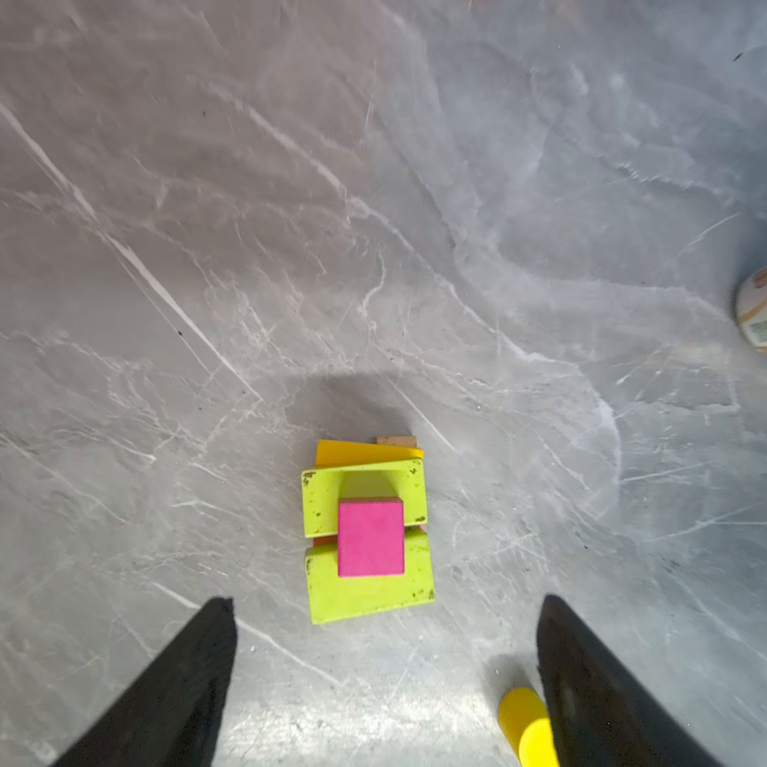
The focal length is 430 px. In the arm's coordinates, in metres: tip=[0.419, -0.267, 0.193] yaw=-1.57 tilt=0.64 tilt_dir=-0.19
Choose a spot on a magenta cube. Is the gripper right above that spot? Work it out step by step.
Magenta cube: pixel (373, 518)
Where the gripper would land: (351, 535)
Gap right in the image ≈ 0.010 m
Gap up in the image ≈ 0.007 m
Image right, in the arm's axes = (cos(yaw), sin(yaw)) = (cos(-1.57), sin(-1.57)) = (0.001, -1.000)
Image up, in the arm's axes = (-sin(yaw), cos(yaw)) = (1.000, 0.001)
Move = gap right × image right + gap up × image up = 0.010 × (0.001, -1.000) + 0.007 × (1.000, 0.001) = (0.007, -0.010) m
New position = tip + move = (0.419, -0.267) + (0.007, -0.010) = (0.426, -0.277) m
Length of the move = √(0.007² + (-0.010)²) = 0.012 m
Lined up (within 0.02 m)? 0.012 < 0.02, so yes
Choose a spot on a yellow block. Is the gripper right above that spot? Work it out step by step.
Yellow block: pixel (335, 454)
Where the gripper would land: (351, 535)
Gap right in the image ≈ -0.006 m
Gap up in the image ≈ 0.033 m
Image right, in the arm's axes = (cos(yaw), sin(yaw)) = (cos(-1.57), sin(-1.57)) = (0.001, -1.000)
Image up, in the arm's axes = (-sin(yaw), cos(yaw)) = (1.000, 0.001)
Move = gap right × image right + gap up × image up = -0.006 × (0.001, -1.000) + 0.033 × (1.000, 0.001) = (0.033, 0.006) m
New position = tip + move = (0.419, -0.267) + (0.033, 0.006) = (0.452, -0.261) m
Length of the move = √(0.033² + 0.006²) = 0.034 m
Lined up (within 0.02 m)? 0.034 ≥ 0.02, so no
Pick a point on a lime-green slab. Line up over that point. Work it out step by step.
Lime-green slab: pixel (395, 477)
Where the gripper would land: (351, 535)
Gap right in the image ≈ 0.023 m
Gap up in the image ≈ 0.023 m
Image right, in the arm's axes = (cos(yaw), sin(yaw)) = (cos(-1.57), sin(-1.57)) = (0.001, -1.000)
Image up, in the arm's axes = (-sin(yaw), cos(yaw)) = (1.000, 0.001)
Move = gap right × image right + gap up × image up = 0.023 × (0.001, -1.000) + 0.023 × (1.000, 0.001) = (0.023, -0.023) m
New position = tip + move = (0.419, -0.267) + (0.023, -0.023) = (0.442, -0.290) m
Length of the move = √(0.023² + (-0.023)²) = 0.033 m
Lined up before the move (within 0.02 m)? 0.033 ≥ 0.02, so no
